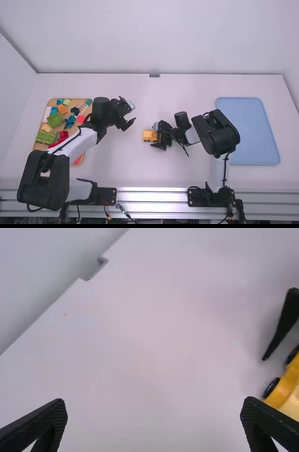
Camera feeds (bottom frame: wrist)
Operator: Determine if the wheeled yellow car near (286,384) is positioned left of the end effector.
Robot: no
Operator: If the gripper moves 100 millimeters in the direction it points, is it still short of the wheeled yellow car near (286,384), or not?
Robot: no
